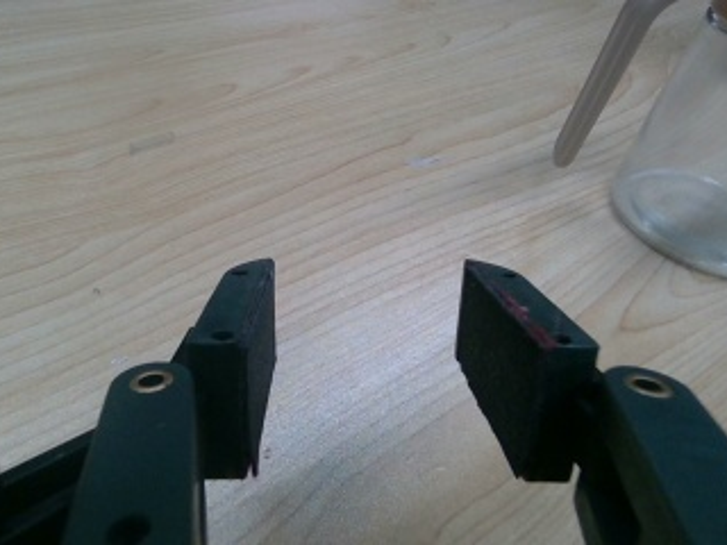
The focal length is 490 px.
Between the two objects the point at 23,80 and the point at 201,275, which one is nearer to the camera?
the point at 201,275

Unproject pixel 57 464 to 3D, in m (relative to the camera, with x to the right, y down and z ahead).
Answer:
(-0.038, 0.024, 0.058)

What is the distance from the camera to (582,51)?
354 millimetres

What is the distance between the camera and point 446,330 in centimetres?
16.1

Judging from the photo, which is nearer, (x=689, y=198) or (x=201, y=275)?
(x=201, y=275)

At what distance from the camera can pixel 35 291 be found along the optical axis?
0.498 ft

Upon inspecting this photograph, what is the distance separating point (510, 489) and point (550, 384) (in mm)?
66

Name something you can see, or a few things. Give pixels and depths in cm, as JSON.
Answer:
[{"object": "jar", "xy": [712, 171], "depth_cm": 17.9}]

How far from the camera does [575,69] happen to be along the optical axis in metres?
0.33

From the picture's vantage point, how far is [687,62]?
182 millimetres

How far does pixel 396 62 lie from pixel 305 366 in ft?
0.76

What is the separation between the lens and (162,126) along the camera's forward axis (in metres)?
0.23

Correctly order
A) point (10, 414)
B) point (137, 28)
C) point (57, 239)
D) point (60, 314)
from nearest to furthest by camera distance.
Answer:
point (10, 414) < point (60, 314) < point (57, 239) < point (137, 28)

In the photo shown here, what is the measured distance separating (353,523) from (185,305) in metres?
0.08

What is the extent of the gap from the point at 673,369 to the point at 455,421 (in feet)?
0.24

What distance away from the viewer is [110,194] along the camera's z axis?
19.0 centimetres

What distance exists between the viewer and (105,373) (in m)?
0.14

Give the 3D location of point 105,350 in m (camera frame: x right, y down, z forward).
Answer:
(-0.076, 0.023, 0.140)
